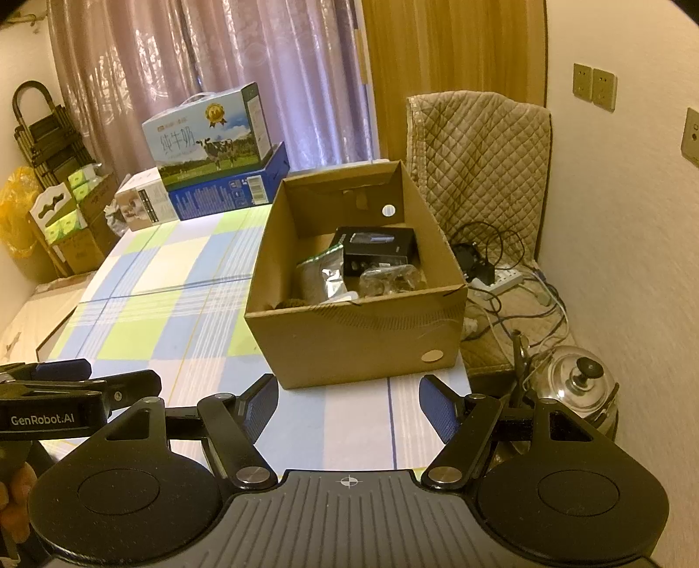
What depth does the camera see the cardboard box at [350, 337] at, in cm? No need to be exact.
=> 31 cm
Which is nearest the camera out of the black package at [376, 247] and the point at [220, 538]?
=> the point at [220, 538]
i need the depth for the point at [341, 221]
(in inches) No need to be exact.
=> 23 in
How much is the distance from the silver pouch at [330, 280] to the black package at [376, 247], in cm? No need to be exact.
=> 10 cm
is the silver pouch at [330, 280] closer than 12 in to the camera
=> no
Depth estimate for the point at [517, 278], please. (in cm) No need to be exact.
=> 85 cm
